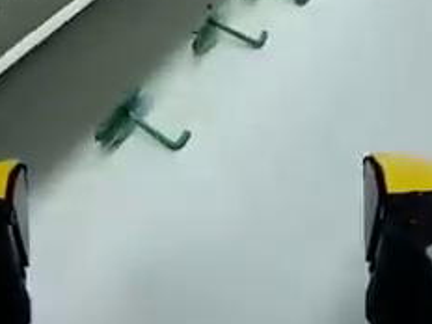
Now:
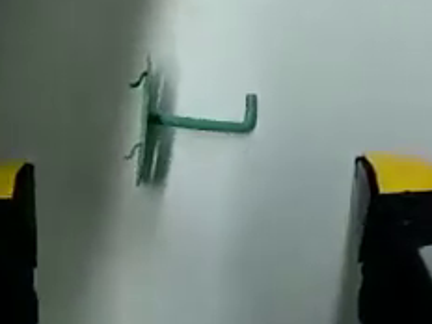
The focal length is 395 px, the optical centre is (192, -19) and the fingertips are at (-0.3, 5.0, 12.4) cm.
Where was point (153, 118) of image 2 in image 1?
[126, 112]
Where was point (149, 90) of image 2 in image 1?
[134, 101]
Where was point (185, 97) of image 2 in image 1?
[151, 116]
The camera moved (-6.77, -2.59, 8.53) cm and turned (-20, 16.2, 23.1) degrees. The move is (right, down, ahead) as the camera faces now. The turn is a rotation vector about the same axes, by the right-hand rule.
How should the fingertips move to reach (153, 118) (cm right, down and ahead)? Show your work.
Match in image 1: (126, 112)
Lens distortion: small
Without the rotation = (126, 112) rotated by (20, -16.2, -23.1) degrees = (45, 14)
Disparity in x = 45 - 153 = -108 px
Pixels from centre = 45 - 192 = -147 px
Depth = (focal length * move right - pixels from centre * move ahead) / disparity = (395 * (-6.77) - (-147) * 8.53) / (-108) = (-2674.15 - (-1253.91)) / (-108) = -1420.24 / (-108) = 13.2 cm
Right of the camera: about -1.4 cm
Down from the camera: about 4.8 cm
From the fingertips = (right, down, depth) - fingertips = (-1.4, 4.8, 13.2) - (-0.3, 5.0, 12.4) = (-1.1, -0.2, 0.8) cm
Between the fingers? maybe
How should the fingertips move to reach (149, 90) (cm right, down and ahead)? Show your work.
Match in image 1: (134, 101)
Lens distortion: small
Without the rotation = (134, 101) rotated by (20, -16.2, -23.1) degrees = (47, 2)
Disparity in x = 47 - 149 = -102 px
Pixels from centre = 47 - 192 = -145 px
Depth = (focal length * move right - pixels from centre * move ahead) / disparity = (395 * (-6.77) - (-145) * 8.53) / (-102) = (-2674.15 - (-1236.85)) / (-102) = -1437.3 / (-102) = 14.1 cm
Right of the camera: about -1.6 cm
Down from the camera: about 4.0 cm
From the fingertips = (right, down, depth) - fingertips = (-1.6, 4.0, 14.1) - (-0.3, 5.0, 12.4) = (-1.3, -1.0, 1.7) cm
Between the fingers? no
